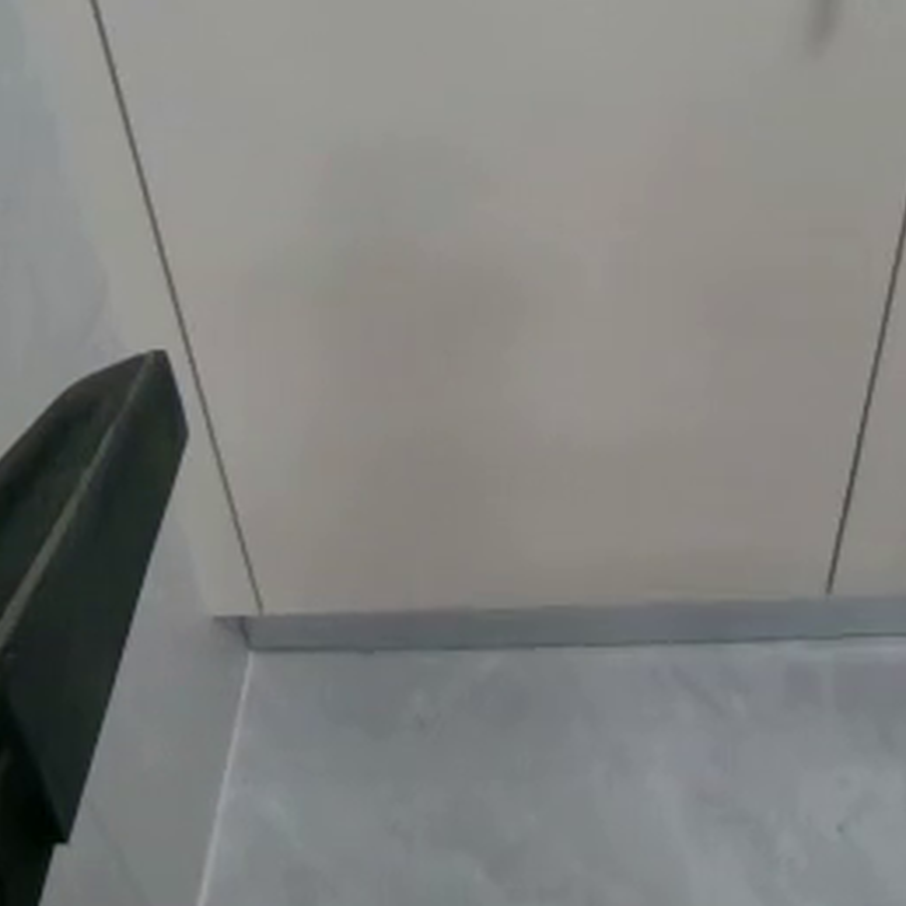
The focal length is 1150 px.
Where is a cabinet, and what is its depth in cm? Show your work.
Location: (456, 208)
Edge pixels: (155, 201), (904, 201)
Size in the image = 904 - 155 = 749 px
Real size: about 36.3 cm
Distance = focal length * real size / size in the image = 1150 * 36.3 / 749 = 55.7 cm
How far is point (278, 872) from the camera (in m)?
0.744
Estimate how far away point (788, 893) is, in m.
0.728
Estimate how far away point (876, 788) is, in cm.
77.1
